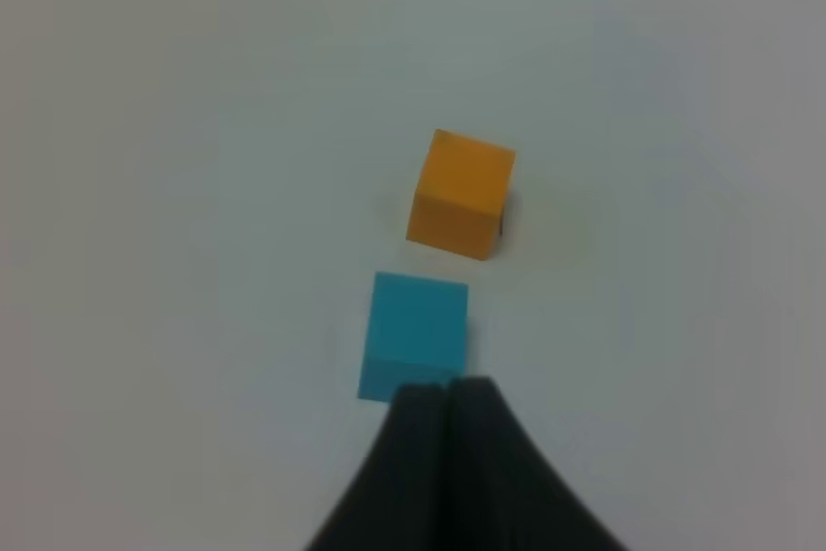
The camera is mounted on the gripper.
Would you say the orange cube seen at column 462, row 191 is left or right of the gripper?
Right.
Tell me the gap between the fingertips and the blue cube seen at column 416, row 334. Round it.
24 centimeters.
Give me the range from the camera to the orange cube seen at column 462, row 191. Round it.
40 centimeters.
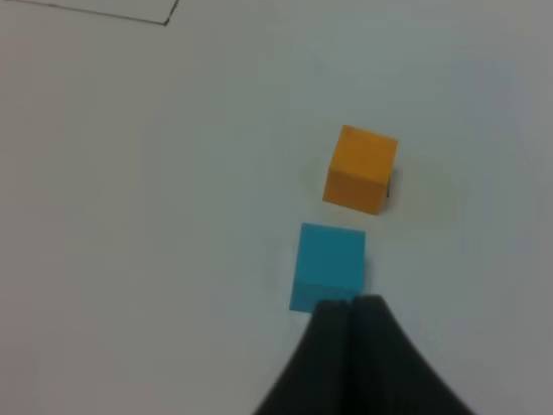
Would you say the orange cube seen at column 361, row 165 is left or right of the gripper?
Right.
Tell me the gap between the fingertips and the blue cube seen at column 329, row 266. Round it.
24 centimeters.
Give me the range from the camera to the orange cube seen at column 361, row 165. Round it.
40 centimeters.
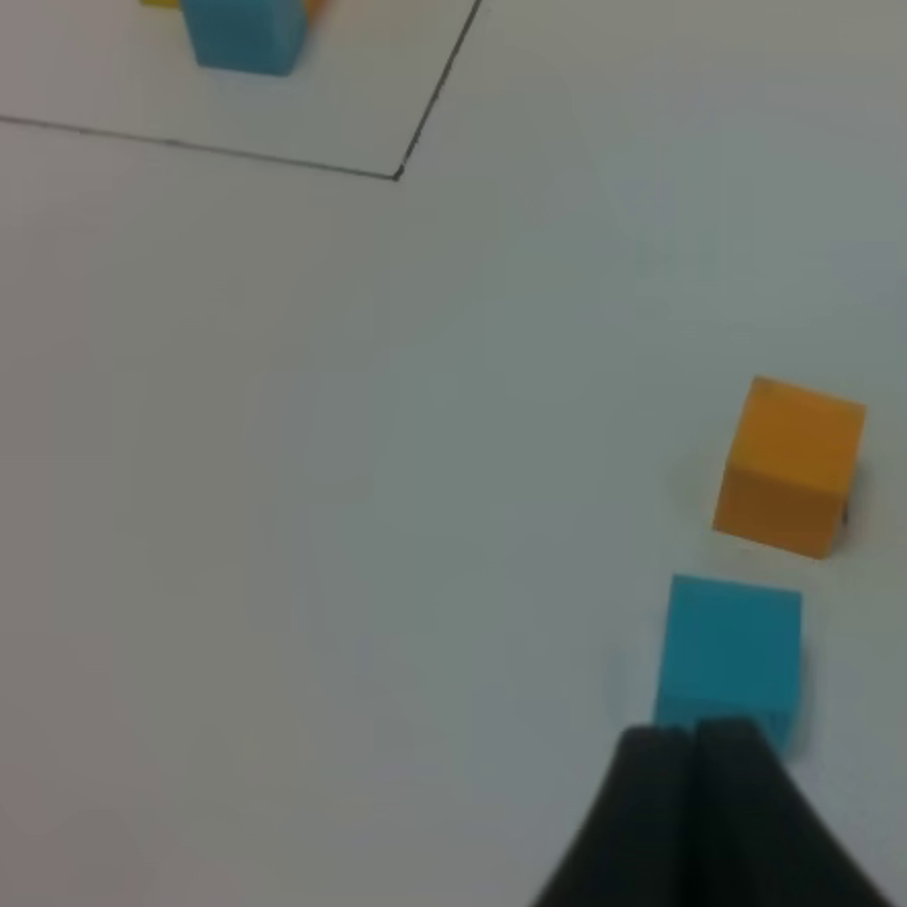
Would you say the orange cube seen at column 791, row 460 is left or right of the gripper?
Right.
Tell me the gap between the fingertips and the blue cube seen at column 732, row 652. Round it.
24 centimeters.
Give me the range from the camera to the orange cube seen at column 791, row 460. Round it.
40 centimeters.
